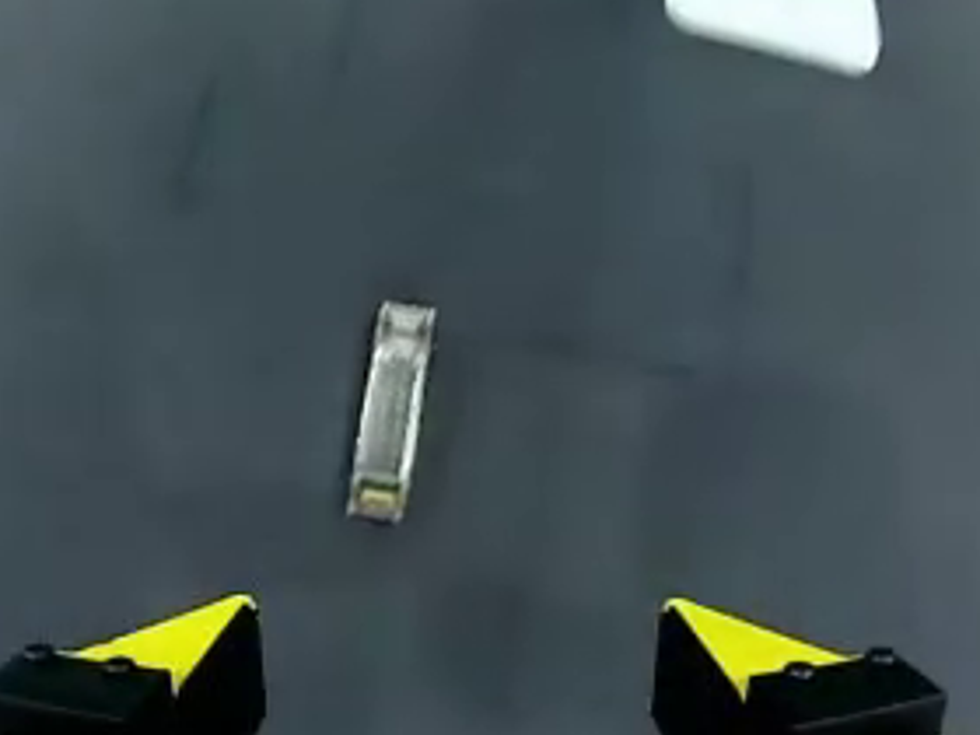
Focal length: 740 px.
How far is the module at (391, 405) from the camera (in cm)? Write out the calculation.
True span ≈ 5.9 cm
Edge pixels: (373, 518), (409, 301)
Span in the image = √((409 - 373)² + (518 - 301)²) = 220 px
Distance from the camera = focal length · true span / span in the image = 740 · 5.9 / 220 = 19.8 cm
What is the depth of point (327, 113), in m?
0.212
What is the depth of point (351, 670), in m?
0.186
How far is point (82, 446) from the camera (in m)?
0.191
